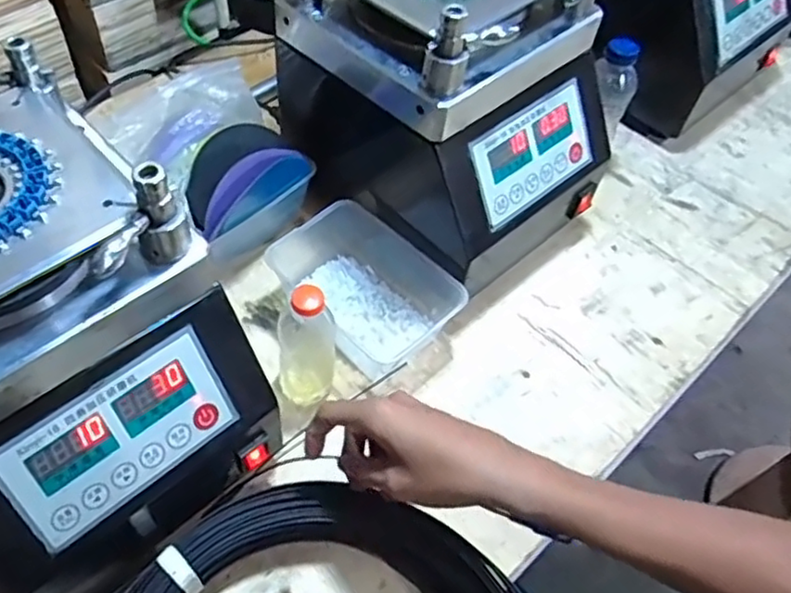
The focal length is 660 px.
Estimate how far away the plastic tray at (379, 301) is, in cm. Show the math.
Edges: (310, 218), (427, 344)
Actual span ≈ 17.0 cm
Span in the image = sqrt((427 - 310)^2 + (344 - 218)^2) = 172 px
Depth = focal length * actual span / span in the image = 660 * 17.0 / 172 = 65.2 cm
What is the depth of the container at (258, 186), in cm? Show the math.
Edges: (203, 235), (311, 161)
Actual span ≈ 14.0 cm
Span in the image = sqrt((311 - 203)^2 + (235 - 161)^2) = 131 px
Depth = focal length * actual span / span in the image = 660 * 14.0 / 131 = 70.5 cm
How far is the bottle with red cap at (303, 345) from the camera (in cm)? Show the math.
Edges: (305, 283), (308, 409)
Actual span ≈ 11.0 cm
Span in the image = sqrt((308 - 305)^2 + (409 - 283)^2) = 126 px
Depth = focal length * actual span / span in the image = 660 * 11.0 / 126 = 57.6 cm
